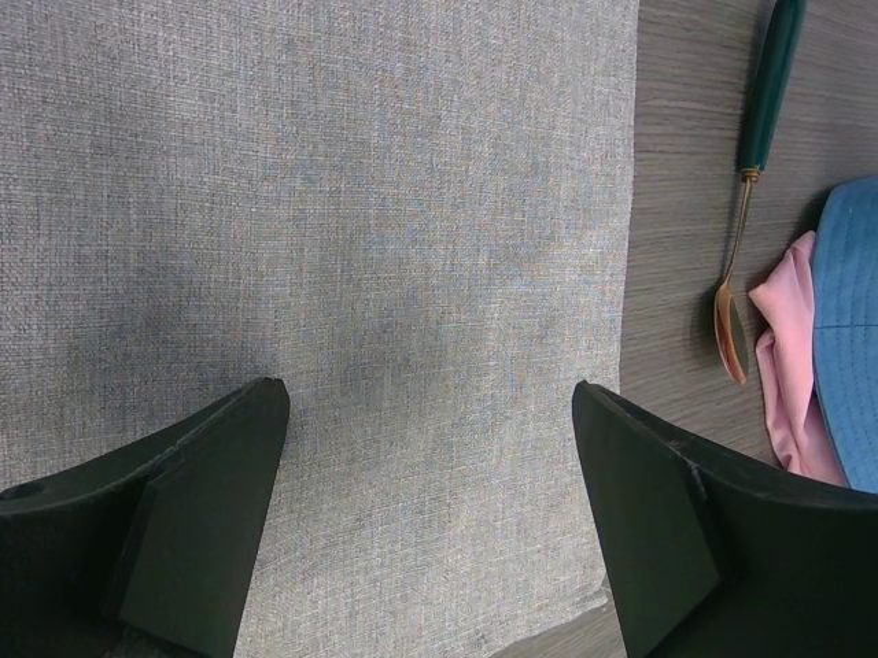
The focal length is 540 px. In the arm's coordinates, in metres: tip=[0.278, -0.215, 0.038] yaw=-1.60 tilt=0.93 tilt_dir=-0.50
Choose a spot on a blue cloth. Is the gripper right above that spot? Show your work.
Blue cloth: at (845, 252)
Going straight down, the gripper lands at: (385, 383)
Error right in the image ~ 0.251 m
Error up in the image ~ 0.048 m
Image right, in the arm's axes = (cos(yaw), sin(yaw)) = (cos(-1.60), sin(-1.60)) = (-0.029, -1.000)
Image up, in the arm's axes = (-sin(yaw), cos(yaw)) = (1.000, -0.029)
Move = error right * image right + error up * image up = 0.251 * (-0.029, -1.000) + 0.048 * (1.000, -0.029) = (0.041, -0.252) m
Goal = tip + move = (0.278, -0.215) + (0.041, -0.252) = (0.319, -0.467) m
Distance to move = sqrt(0.041**2 + (-0.252)**2) = 0.255 m
Lined up (within 0.02 m)? 0.255 >= 0.02, so no
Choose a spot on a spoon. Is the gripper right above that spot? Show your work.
Spoon: at (782, 37)
Going straight down, the gripper lands at: (385, 383)
Error right in the image ~ 0.197 m
Error up in the image ~ 0.147 m
Image right, in the arm's axes = (cos(yaw), sin(yaw)) = (cos(-1.60), sin(-1.60)) = (-0.029, -1.000)
Image up, in the arm's axes = (-sin(yaw), cos(yaw)) = (1.000, -0.029)
Move = error right * image right + error up * image up = 0.197 * (-0.029, -1.000) + 0.147 * (1.000, -0.029) = (0.141, -0.201) m
Goal = tip + move = (0.278, -0.215) + (0.141, -0.201) = (0.419, -0.416) m
Distance to move = sqrt(0.141**2 + (-0.201)**2) = 0.246 m
Lined up (within 0.02 m)? 0.246 >= 0.02, so no
